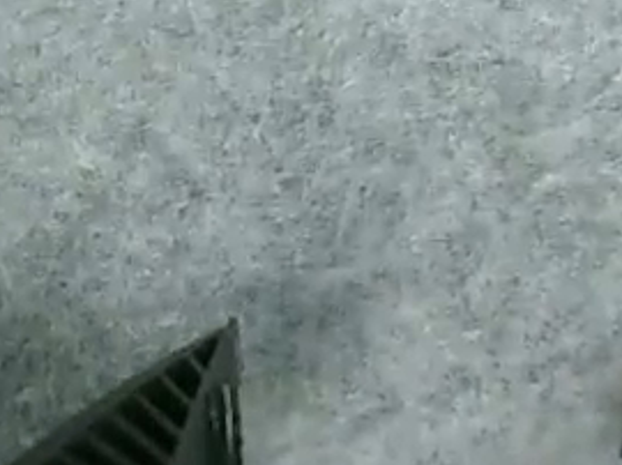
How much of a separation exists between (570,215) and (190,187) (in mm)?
75

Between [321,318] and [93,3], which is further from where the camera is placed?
[93,3]

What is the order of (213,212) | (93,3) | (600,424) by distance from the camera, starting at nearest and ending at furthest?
(600,424) < (213,212) < (93,3)

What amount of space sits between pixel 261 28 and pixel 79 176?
0.051 meters

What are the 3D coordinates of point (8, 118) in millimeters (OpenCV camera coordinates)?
(-63, -24, 217)

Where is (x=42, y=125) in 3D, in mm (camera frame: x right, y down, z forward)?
(-56, -22, 216)

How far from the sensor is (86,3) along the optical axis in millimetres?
229

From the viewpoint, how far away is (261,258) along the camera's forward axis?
0.200 metres

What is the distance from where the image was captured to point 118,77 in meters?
0.220

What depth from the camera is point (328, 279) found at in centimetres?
19.8

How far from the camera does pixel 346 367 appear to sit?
19.0cm

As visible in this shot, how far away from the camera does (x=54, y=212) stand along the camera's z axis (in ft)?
0.677

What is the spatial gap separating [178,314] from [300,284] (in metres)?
0.024

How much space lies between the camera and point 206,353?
0.129 meters

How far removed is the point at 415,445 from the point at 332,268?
37 millimetres

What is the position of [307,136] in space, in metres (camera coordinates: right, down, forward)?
(-0.001, -0.020, 0.212)

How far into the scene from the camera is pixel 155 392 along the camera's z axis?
0.120 m

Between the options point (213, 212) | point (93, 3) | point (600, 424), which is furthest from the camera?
point (93, 3)

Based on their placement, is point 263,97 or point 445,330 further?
point 263,97

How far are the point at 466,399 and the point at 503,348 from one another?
1.2 cm

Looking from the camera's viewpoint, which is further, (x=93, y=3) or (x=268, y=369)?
(x=93, y=3)

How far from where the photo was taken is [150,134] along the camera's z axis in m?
0.213

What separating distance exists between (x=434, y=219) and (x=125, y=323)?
0.062m
